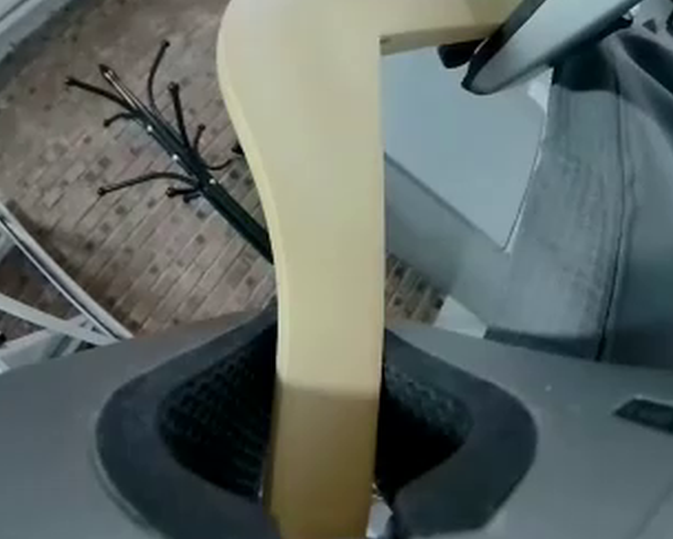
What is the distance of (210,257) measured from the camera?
3.842 feet

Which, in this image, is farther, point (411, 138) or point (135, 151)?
point (135, 151)

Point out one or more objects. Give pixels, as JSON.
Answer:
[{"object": "grey garment", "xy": [652, 206]}]

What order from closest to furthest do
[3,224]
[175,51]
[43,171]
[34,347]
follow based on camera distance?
[34,347]
[3,224]
[43,171]
[175,51]

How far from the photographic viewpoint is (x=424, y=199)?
0.79m

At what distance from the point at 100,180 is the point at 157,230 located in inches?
11.50

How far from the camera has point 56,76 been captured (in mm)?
908

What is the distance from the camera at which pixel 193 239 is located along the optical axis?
45.11 inches

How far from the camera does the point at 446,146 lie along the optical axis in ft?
2.44

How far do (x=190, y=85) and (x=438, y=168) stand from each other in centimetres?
102.6

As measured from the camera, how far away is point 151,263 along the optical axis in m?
1.10

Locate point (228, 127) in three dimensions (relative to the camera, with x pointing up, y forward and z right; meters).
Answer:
(0.535, 1.162, -0.423)

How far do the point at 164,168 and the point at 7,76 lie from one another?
0.85 meters

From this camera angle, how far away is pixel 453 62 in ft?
0.46

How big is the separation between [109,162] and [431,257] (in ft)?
3.97

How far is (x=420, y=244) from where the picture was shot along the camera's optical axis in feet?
3.58

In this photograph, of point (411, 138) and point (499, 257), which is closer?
point (411, 138)

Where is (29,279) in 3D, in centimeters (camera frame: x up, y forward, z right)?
(-12.3, 95.1, -106.8)
